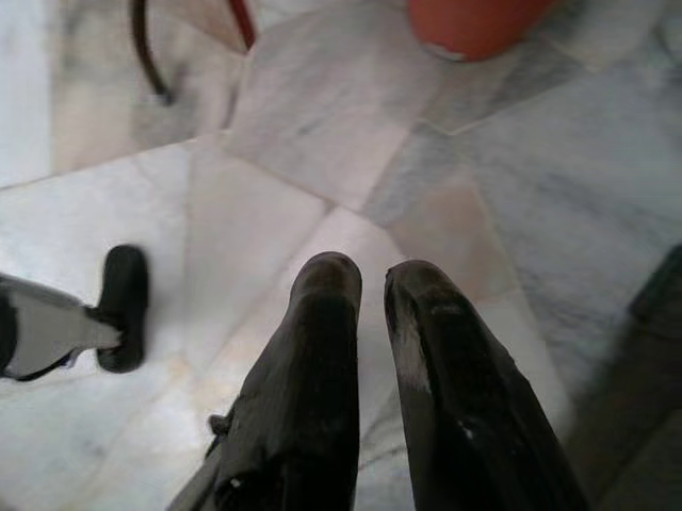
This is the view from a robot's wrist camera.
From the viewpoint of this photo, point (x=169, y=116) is 66 cm away.
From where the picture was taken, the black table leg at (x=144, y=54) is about 56 cm away.
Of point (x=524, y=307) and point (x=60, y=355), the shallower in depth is point (x=60, y=355).
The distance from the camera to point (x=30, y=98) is 67 cm.
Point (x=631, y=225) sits 62 cm from the camera.
